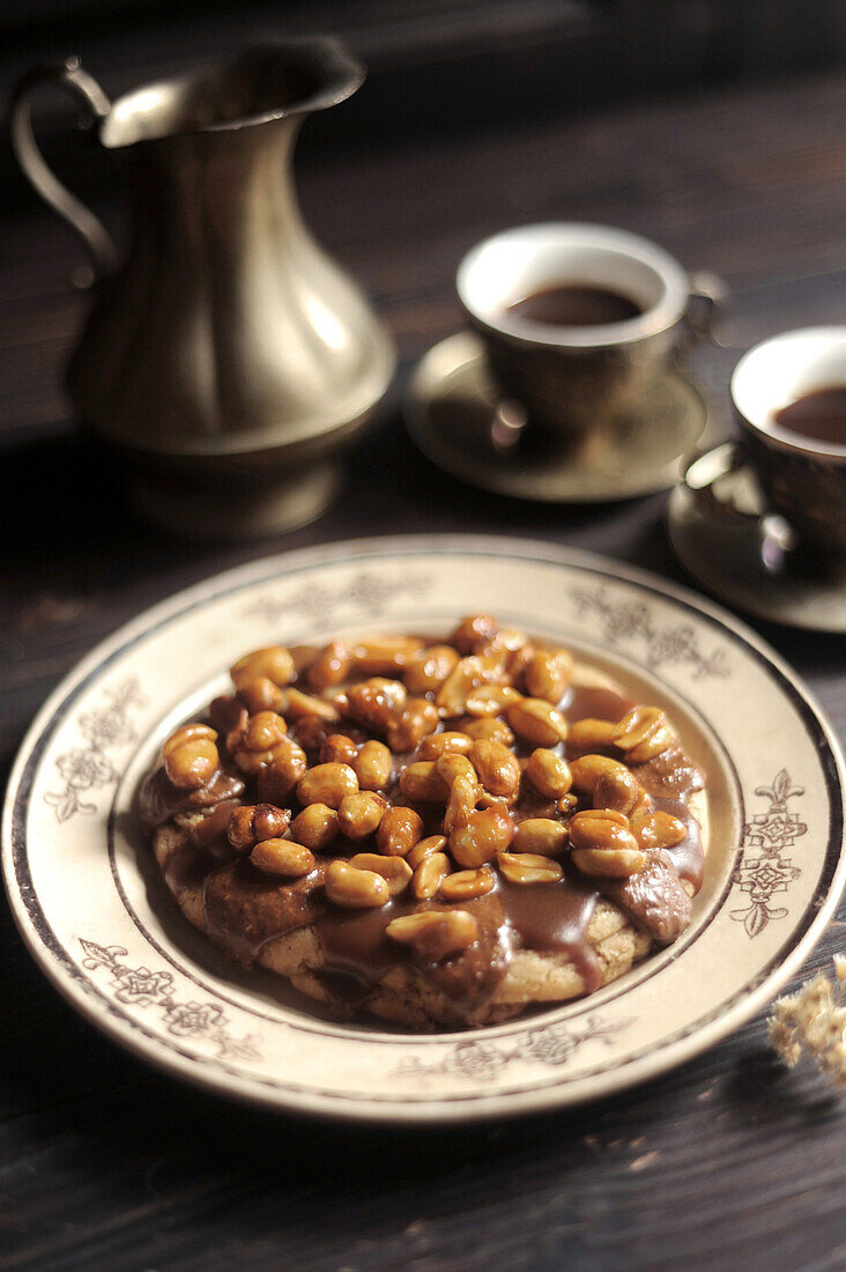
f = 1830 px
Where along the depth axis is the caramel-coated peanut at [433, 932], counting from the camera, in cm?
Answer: 35.4
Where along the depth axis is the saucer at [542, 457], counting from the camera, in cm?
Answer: 49.3
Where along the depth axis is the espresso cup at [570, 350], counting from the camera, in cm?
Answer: 46.1
